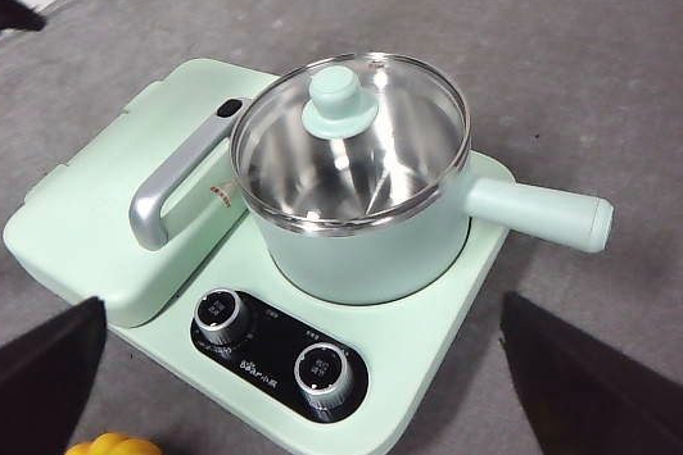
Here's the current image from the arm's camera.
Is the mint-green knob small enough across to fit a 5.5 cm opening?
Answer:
yes
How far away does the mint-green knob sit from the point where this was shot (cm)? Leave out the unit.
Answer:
35.2
